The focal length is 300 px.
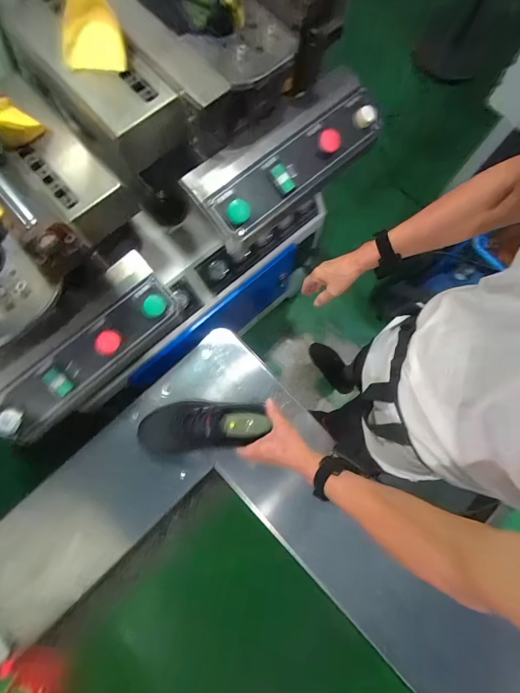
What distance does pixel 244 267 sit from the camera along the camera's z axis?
2.737 ft

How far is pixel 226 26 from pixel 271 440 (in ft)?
2.361

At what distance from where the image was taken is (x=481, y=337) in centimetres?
31.2

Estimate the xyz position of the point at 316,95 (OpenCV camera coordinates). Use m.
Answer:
(0.115, -0.508, 0.617)

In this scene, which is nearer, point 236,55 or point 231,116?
point 236,55

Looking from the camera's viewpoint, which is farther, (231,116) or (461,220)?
(231,116)

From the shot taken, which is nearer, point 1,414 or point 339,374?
point 1,414

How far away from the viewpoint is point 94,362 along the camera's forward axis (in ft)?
1.926

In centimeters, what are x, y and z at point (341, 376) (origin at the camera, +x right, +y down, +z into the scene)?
(35.1, 12.9, 131.5)

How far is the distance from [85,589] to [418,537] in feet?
2.231

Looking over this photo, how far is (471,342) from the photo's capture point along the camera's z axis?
0.326 m

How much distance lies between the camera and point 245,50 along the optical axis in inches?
18.70

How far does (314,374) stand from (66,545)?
39.75 inches

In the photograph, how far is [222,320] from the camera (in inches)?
45.81

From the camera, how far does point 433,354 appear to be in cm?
37.7

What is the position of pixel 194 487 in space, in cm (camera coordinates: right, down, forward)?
(-14.6, 31.3, 67.5)

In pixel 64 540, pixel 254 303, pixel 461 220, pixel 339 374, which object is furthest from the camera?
pixel 339 374

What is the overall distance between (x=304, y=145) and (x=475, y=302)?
446 mm

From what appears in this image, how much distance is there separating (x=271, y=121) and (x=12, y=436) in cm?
74.4

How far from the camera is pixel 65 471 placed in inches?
27.35

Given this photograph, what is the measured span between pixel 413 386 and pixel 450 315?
10.0cm

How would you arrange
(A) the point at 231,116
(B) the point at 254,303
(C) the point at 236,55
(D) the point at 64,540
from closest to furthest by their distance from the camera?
(C) the point at 236,55
(A) the point at 231,116
(D) the point at 64,540
(B) the point at 254,303

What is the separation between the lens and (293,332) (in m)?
1.378
